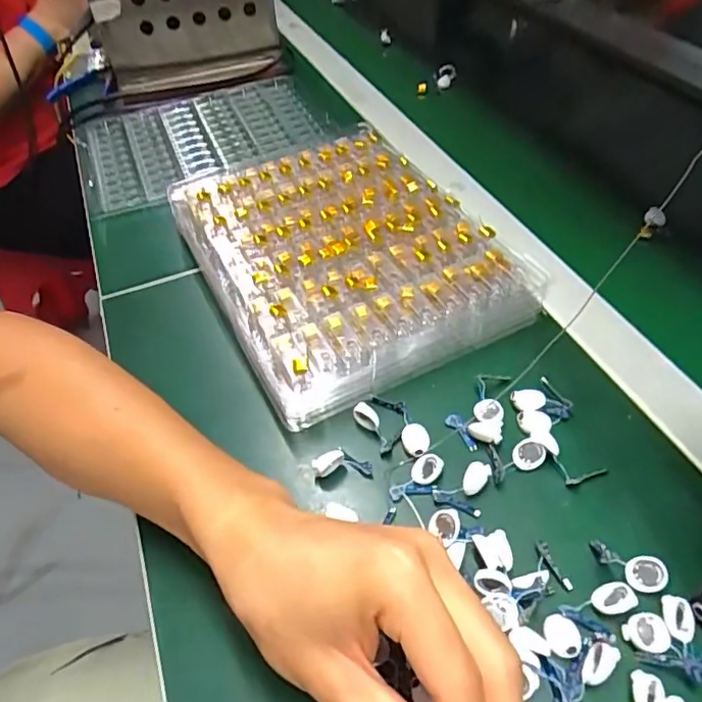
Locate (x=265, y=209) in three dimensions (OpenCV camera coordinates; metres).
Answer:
(-0.068, -0.113, 0.458)

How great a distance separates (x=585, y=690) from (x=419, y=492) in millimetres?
117

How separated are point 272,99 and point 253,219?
31.4 centimetres

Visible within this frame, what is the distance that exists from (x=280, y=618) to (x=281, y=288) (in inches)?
8.84

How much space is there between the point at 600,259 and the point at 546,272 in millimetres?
625

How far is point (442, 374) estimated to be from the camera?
0.366 meters

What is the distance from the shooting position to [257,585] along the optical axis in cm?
24.2

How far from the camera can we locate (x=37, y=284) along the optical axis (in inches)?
18.54

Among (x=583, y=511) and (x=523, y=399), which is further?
(x=523, y=399)

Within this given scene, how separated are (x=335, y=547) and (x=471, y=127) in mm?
1166

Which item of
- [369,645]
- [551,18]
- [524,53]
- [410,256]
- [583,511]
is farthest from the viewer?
[524,53]

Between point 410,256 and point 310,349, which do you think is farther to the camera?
point 410,256

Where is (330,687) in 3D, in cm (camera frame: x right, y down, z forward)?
(-0.8, 12.5, 21.3)

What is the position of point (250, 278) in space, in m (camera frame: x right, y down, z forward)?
(-0.070, -0.051, 0.399)

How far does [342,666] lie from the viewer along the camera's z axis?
21.2cm

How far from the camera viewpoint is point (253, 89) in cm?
67.8

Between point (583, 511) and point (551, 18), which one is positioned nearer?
point (583, 511)

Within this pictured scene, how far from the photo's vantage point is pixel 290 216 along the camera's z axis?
1.453 ft

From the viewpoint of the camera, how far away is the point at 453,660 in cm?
19.2

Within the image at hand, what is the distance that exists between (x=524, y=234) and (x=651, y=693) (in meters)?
0.286

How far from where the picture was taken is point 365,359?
0.359 meters

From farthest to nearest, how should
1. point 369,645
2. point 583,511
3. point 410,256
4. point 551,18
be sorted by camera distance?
point 551,18, point 410,256, point 583,511, point 369,645

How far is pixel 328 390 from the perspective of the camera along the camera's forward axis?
1.169ft
